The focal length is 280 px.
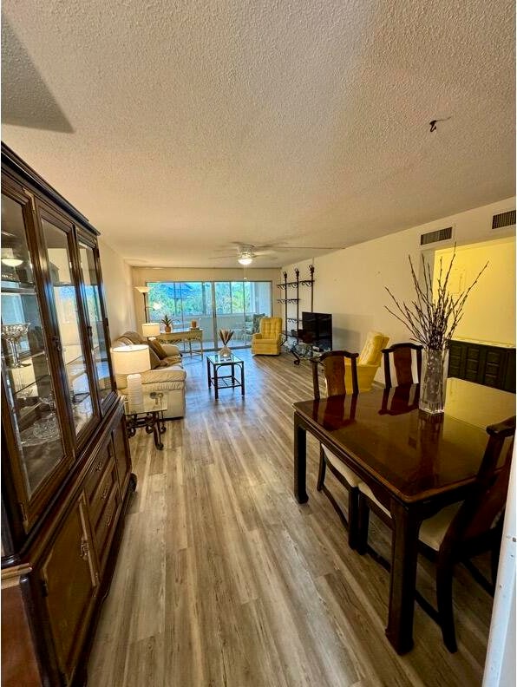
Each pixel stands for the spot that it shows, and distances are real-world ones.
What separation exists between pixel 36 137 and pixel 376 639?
3.09 m

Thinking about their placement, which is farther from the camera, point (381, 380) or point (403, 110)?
point (381, 380)

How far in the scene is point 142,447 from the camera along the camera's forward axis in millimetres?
3033

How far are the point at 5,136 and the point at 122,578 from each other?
100 inches

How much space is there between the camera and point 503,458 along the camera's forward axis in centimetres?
129

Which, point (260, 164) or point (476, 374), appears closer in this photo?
point (260, 164)

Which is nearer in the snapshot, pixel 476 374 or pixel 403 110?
pixel 403 110

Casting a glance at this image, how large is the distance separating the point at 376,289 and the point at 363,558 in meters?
3.99

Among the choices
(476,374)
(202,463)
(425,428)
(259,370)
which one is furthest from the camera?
(259,370)

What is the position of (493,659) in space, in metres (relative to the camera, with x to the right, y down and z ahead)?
(0.59, 0.79, 0.70)

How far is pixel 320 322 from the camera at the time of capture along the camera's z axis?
20.1 ft

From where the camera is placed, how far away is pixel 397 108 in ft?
4.46

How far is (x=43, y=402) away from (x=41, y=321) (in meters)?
0.41

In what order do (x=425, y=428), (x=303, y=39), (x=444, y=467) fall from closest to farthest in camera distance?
1. (x=303, y=39)
2. (x=444, y=467)
3. (x=425, y=428)

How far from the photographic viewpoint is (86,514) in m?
1.30

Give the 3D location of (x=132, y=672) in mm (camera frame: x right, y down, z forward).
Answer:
(-543, 1417, 1192)

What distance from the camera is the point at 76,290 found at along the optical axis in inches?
61.8

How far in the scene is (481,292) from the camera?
165 inches

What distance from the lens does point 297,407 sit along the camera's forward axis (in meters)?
2.01

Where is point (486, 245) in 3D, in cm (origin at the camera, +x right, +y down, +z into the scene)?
(299, -129, 364)

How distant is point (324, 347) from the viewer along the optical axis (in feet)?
20.1

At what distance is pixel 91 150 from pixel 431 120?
1.94m

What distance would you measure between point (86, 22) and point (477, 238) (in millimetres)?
3756
